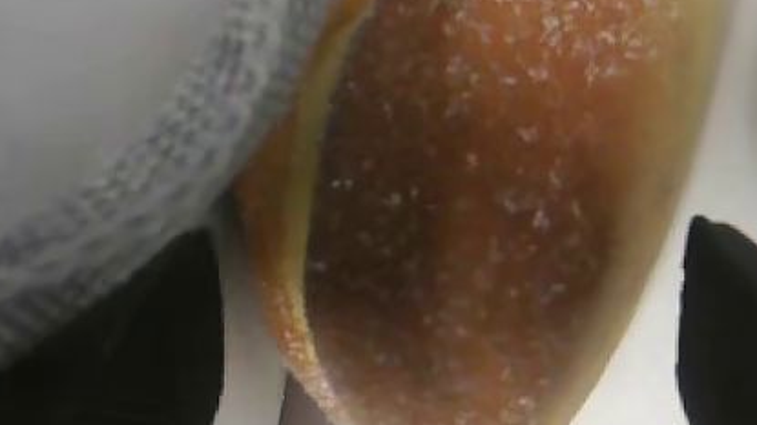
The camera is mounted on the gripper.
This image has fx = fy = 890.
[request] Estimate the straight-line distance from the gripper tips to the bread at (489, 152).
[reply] The bread at (489, 152) lies roughly 2.3 cm from the fingertips.
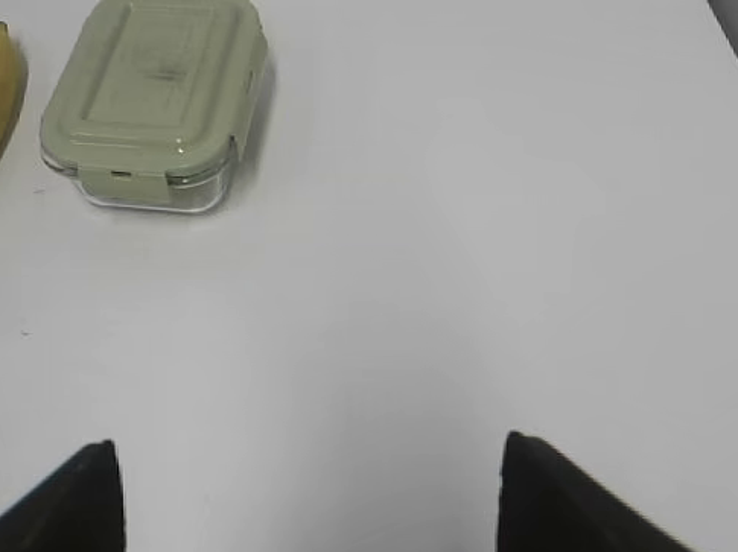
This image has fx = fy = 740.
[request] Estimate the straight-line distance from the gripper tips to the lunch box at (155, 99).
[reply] The lunch box at (155, 99) lies roughly 31.9 cm from the fingertips.
